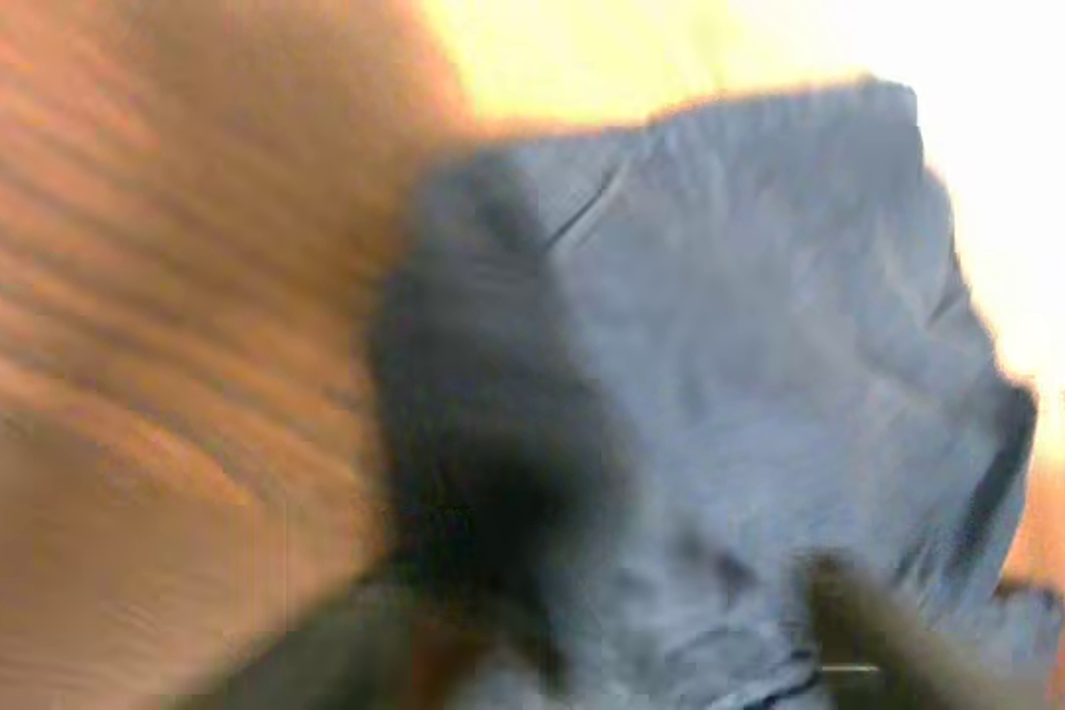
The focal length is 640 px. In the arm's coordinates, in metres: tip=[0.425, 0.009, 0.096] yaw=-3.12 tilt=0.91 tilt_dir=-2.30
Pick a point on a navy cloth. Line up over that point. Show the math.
Navy cloth: pixel (677, 316)
Going straight down, the gripper lands at: (344, 522)
Error right in the image ≈ 0.127 m
Error up in the image ≈ 0.076 m
Image right, in the arm's axes = (cos(yaw), sin(yaw)) = (cos(-3.12), sin(-3.12)) = (-1.000, -0.022)
Image up, in the arm's axes = (-sin(yaw), cos(yaw)) = (0.022, -1.000)
Move = error right * image right + error up * image up = 0.127 * (-1.000, -0.022) + 0.076 * (0.022, -1.000) = (-0.125, -0.079) m
New position = tip + move = (0.425, 0.009) + (-0.125, -0.079) = (0.300, -0.070) m
Distance to move = sqrt((-0.125)^2 + (-0.079)^2) = 0.148 m
Lined up before moving (within 0.02 m)? 0.148 >= 0.02, so no
